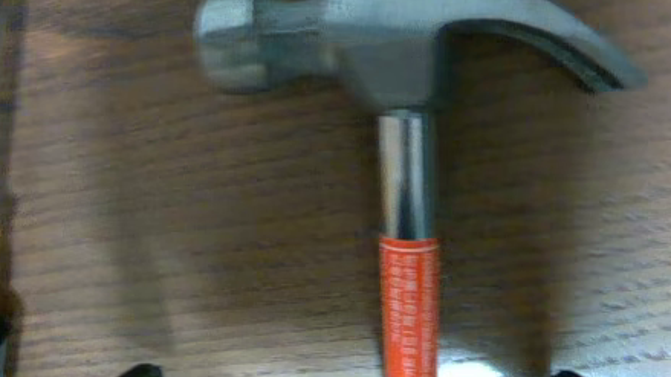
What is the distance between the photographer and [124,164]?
0.100 m

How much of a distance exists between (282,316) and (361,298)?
0.017 metres

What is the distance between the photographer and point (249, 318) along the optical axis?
103 millimetres

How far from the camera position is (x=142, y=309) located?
0.347 feet

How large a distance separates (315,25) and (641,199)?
2.58 inches

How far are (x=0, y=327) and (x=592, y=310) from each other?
0.397 ft

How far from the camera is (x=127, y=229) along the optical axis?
0.337 feet

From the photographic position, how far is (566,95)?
0.283 feet

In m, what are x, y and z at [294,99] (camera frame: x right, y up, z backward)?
(-0.007, 0.016, -0.093)

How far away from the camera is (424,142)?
0.081 metres

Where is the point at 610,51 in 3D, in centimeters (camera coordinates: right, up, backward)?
(4.5, 2.3, -8.0)

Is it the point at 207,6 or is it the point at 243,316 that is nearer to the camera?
the point at 207,6

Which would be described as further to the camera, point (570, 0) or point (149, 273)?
point (149, 273)

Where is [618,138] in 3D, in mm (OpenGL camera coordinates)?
(50, 9, -87)

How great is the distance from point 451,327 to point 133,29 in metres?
0.083

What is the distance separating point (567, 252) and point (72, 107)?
0.099 m

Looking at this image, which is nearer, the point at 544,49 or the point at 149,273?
the point at 544,49

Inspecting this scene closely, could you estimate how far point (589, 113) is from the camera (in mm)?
86

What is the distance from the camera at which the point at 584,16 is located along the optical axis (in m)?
0.084

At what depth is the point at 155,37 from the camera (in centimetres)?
9.4

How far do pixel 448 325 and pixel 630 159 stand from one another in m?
0.046
